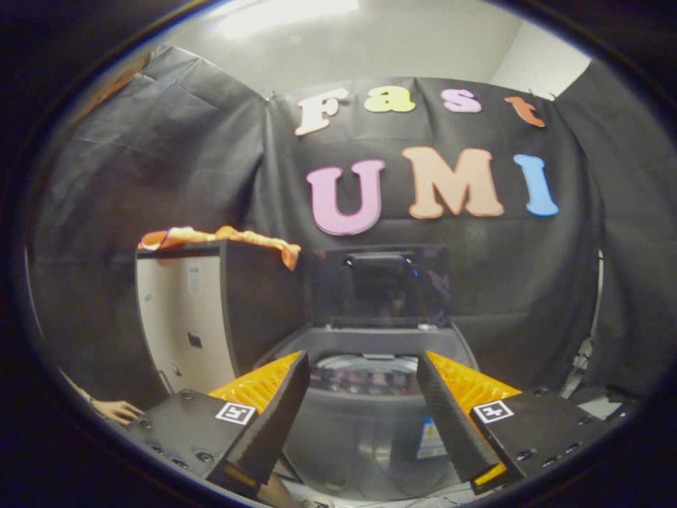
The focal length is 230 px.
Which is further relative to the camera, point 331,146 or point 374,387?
point 331,146

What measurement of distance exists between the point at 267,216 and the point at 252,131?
19.95 inches

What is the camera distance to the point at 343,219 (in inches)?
30.46

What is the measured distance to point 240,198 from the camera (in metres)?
0.829

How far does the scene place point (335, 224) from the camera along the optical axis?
0.782 metres

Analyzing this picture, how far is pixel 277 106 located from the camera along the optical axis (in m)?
0.955

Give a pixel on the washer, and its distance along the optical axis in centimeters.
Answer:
(364, 423), 23.8 centimeters

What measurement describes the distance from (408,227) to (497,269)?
335 millimetres

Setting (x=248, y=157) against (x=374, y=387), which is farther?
(x=248, y=157)

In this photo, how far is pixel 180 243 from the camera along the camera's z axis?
1.154ft

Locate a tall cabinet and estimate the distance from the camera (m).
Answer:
(183, 317), 0.349 m

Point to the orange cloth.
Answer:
(224,233)

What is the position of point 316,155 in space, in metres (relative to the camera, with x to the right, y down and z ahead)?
(-0.096, -0.446, 0.839)

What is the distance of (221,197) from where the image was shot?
30.31 inches

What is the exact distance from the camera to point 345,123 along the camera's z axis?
823mm

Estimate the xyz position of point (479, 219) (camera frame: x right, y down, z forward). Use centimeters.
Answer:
(44.9, -13.3, 64.0)

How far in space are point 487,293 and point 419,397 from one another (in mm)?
538

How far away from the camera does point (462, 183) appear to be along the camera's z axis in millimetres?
657

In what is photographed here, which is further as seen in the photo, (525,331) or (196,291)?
(525,331)

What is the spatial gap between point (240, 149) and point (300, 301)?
776 mm
